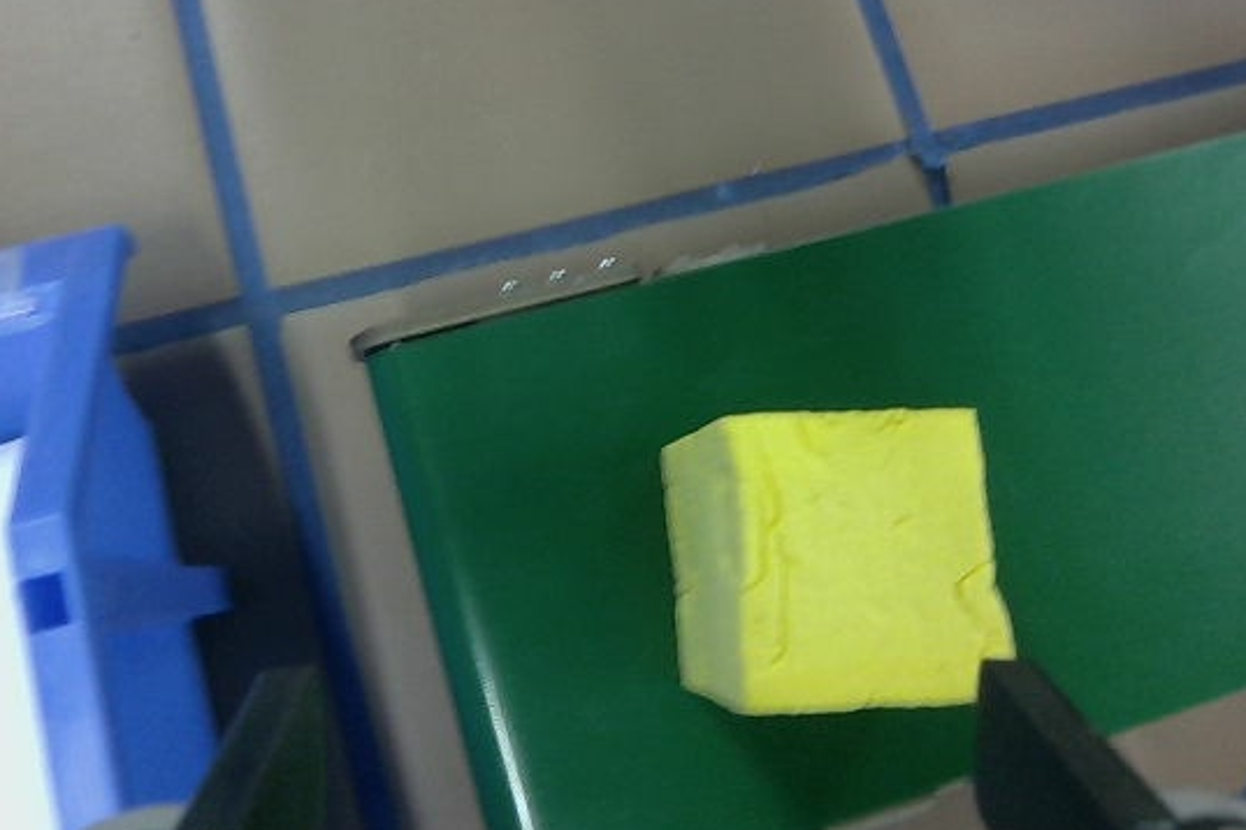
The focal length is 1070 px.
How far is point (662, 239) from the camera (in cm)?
37.2
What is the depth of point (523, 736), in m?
0.268
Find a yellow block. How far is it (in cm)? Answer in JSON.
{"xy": [831, 541], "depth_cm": 22.9}
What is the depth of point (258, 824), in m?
0.115
